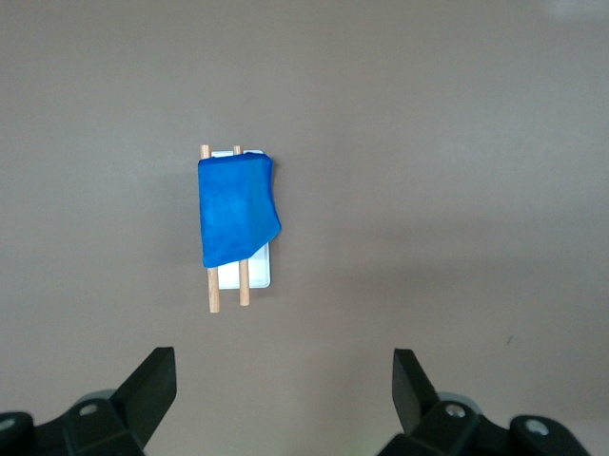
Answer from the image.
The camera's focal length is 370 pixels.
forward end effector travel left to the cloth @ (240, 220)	379 millimeters
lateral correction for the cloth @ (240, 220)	left
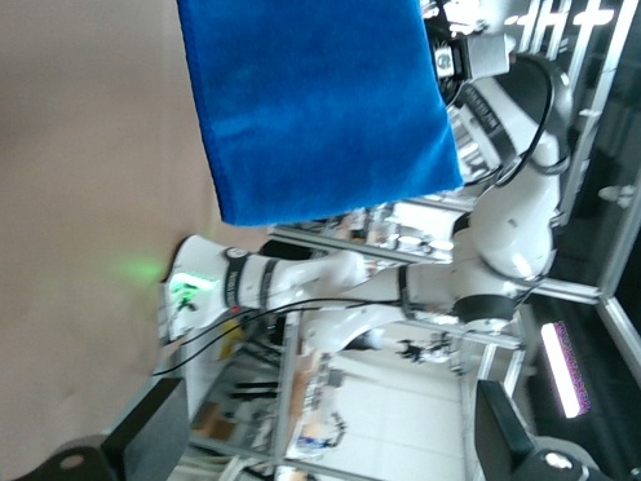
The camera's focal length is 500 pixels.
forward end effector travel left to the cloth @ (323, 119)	22 millimeters
